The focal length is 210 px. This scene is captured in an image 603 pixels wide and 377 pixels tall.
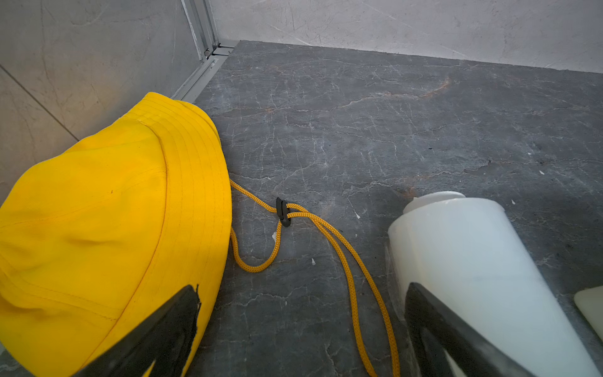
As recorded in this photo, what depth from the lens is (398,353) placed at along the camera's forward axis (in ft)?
0.419

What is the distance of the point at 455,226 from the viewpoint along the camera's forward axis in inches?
4.30

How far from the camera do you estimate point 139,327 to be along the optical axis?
6.9cm

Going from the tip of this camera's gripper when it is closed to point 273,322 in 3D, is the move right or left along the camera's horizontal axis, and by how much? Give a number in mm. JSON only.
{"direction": "left", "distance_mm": 18}

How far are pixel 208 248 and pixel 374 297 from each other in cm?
11.9

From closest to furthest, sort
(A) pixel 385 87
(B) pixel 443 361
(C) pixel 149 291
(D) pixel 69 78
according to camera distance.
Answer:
(B) pixel 443 361 < (C) pixel 149 291 < (D) pixel 69 78 < (A) pixel 385 87

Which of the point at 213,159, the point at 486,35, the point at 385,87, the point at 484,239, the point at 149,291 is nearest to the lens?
the point at 484,239

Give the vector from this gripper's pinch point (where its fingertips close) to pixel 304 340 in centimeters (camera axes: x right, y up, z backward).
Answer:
(0.2, -4.3, -3.6)

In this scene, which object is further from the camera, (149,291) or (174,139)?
(174,139)

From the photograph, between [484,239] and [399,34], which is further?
[399,34]

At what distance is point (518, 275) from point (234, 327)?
0.155m

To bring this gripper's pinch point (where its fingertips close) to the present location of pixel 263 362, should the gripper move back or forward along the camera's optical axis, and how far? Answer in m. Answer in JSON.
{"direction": "forward", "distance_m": 0.030}

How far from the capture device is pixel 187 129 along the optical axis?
21.3cm

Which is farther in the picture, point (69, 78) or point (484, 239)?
point (69, 78)

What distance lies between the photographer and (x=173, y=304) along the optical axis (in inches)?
3.17

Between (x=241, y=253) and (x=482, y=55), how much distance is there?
47.6 cm

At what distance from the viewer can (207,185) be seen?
0.169 meters

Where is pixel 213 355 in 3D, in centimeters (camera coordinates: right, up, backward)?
(-5.3, -9.9, -12.7)

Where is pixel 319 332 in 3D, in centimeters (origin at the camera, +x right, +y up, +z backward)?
(1.2, -9.1, -13.4)

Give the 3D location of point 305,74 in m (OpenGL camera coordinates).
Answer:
(0.007, 0.145, -0.309)

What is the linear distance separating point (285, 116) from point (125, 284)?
0.674 feet

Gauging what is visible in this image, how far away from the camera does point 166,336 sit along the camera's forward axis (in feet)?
0.250

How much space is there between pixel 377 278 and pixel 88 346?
17.7cm

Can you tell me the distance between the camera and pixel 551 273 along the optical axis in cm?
15.4

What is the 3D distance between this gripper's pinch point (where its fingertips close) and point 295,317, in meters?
0.055

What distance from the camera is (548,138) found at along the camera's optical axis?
9.30 inches

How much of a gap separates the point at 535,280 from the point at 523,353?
35 millimetres
